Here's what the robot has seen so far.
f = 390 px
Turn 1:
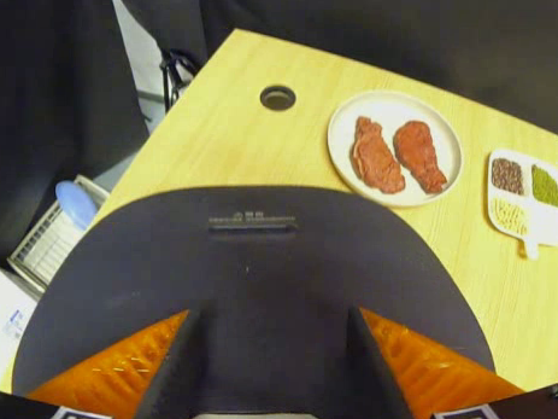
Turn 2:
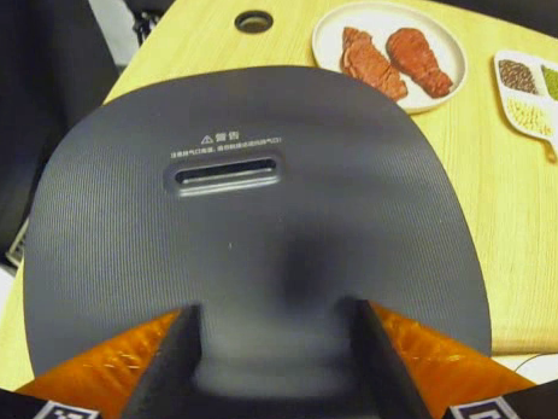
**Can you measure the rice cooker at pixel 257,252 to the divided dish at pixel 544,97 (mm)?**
485mm.

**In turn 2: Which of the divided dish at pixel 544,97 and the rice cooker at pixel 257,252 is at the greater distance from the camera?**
The divided dish.

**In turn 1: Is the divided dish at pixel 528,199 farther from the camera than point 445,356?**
Yes.

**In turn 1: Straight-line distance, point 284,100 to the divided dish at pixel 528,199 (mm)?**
427mm.

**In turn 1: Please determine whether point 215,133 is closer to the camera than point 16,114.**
Yes.

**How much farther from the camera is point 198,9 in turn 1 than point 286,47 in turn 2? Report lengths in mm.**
344mm.

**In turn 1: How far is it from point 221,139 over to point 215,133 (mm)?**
16mm.

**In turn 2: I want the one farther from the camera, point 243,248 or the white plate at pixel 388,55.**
The white plate at pixel 388,55.

